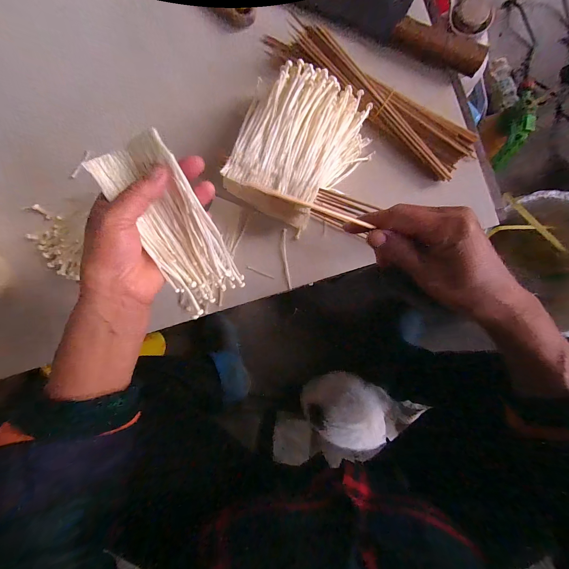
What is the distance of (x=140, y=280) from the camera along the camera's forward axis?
22.5cm

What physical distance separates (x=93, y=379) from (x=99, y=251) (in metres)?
0.105

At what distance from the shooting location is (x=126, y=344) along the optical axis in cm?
23.1

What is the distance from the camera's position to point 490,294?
196mm

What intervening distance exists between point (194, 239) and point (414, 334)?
0.562 m

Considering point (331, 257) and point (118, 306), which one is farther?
point (331, 257)

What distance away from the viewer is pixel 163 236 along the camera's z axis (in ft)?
0.784

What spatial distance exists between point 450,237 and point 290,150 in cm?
17.9

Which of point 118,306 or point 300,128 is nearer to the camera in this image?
point 118,306

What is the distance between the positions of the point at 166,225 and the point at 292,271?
16.0 cm

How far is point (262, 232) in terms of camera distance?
0.349 metres

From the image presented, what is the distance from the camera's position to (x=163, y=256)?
23.9 centimetres

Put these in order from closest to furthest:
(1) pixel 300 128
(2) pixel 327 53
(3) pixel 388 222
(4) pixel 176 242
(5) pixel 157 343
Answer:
(3) pixel 388 222 < (4) pixel 176 242 < (1) pixel 300 128 < (2) pixel 327 53 < (5) pixel 157 343

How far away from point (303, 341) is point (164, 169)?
639mm

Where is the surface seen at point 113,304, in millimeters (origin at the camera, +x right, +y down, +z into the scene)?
(-132, 16, 211)

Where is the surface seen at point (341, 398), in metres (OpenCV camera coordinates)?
(0.130, 0.262, 0.623)

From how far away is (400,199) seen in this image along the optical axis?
1.175 feet

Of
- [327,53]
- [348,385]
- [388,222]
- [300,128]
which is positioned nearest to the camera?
[388,222]

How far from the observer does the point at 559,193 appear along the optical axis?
49.9cm

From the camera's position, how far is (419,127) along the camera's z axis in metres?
0.325

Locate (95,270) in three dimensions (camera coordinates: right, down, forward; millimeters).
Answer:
(-140, -11, 201)

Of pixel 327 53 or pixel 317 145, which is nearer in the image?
pixel 317 145

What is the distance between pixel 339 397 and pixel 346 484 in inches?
15.03
